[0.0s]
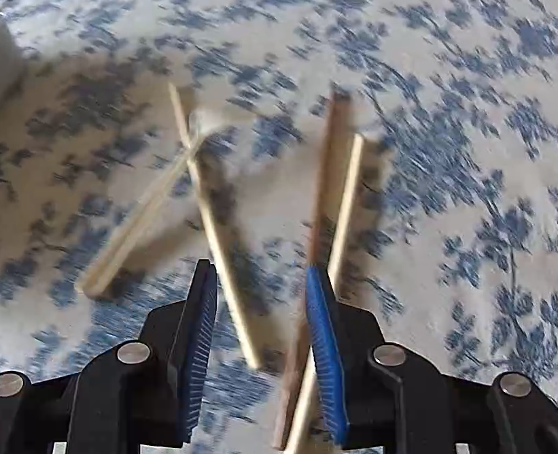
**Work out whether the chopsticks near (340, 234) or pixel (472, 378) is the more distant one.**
The chopsticks near (340, 234)

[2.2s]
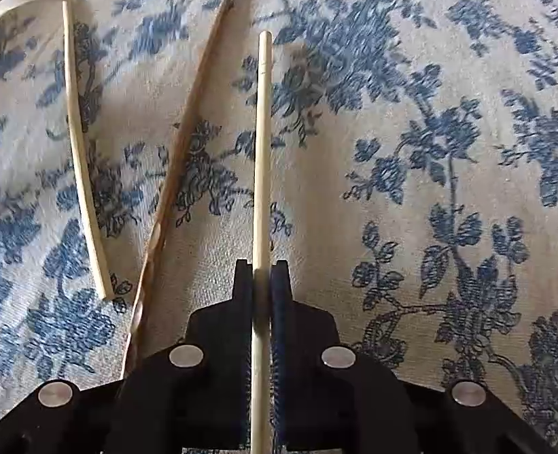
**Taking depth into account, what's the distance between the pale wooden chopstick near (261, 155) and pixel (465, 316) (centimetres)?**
9.1 cm

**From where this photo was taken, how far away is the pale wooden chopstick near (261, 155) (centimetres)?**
14.6 cm

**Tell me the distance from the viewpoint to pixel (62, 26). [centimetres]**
19.2 cm

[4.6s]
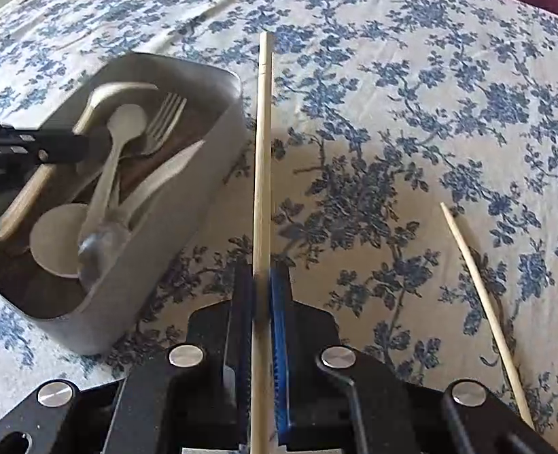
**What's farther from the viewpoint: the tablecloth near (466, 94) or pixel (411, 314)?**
The tablecloth near (466, 94)

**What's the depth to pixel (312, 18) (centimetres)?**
42.3 cm

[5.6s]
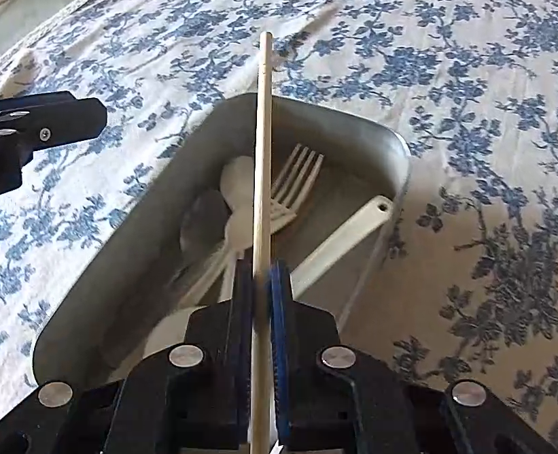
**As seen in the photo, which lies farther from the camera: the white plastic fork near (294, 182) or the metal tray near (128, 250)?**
The white plastic fork

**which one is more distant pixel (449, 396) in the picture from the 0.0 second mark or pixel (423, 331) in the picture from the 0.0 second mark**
Pixel (423, 331) in the picture from the 0.0 second mark

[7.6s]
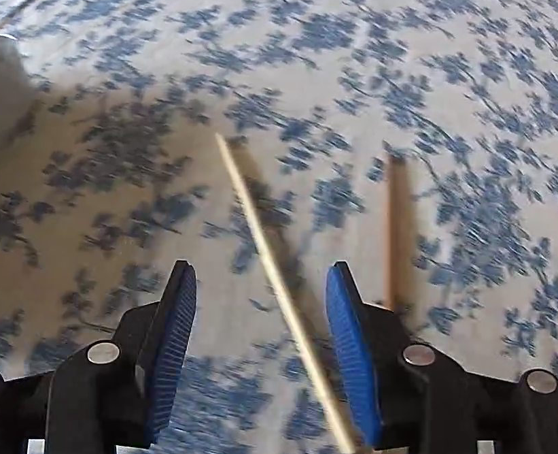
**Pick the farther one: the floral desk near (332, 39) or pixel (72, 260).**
The floral desk near (332, 39)

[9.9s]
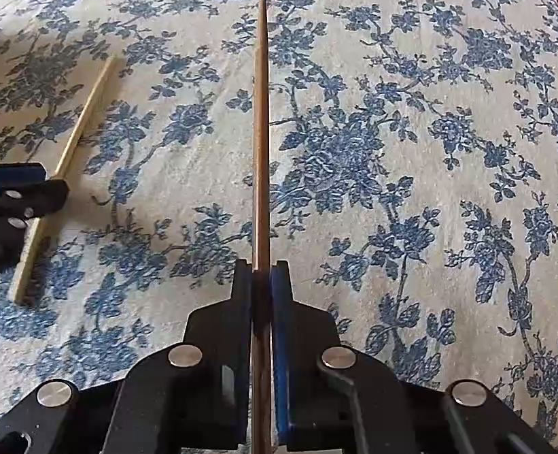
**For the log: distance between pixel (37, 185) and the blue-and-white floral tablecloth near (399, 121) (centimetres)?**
22.0 cm

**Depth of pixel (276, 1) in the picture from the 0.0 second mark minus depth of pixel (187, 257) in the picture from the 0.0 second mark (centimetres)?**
11.8 cm

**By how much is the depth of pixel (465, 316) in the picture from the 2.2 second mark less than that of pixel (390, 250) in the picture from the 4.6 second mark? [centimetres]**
12.8 cm

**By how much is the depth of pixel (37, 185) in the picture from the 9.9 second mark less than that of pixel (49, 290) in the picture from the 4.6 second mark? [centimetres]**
5.3 cm

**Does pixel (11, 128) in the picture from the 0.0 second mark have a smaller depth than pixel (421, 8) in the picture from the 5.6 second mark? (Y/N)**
Y

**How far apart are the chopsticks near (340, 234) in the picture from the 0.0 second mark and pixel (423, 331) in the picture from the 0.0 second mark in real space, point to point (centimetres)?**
6.2 cm

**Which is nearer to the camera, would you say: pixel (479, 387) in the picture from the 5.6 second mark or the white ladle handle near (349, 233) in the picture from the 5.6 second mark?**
Pixel (479, 387) in the picture from the 5.6 second mark

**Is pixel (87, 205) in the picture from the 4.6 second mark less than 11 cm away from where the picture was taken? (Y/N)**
N

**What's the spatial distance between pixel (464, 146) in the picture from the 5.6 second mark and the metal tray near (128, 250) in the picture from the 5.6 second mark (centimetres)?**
23.6 cm

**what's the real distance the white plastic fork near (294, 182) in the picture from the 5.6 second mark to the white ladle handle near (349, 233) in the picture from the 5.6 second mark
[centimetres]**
5.4 cm

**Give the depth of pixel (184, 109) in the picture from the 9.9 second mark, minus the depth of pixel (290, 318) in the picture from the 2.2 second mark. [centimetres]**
15.4 cm

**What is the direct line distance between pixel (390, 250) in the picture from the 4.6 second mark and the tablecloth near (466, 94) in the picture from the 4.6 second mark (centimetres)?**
19.2 cm

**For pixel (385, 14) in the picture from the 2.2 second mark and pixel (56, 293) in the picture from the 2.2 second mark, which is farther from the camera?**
Pixel (385, 14) in the picture from the 2.2 second mark

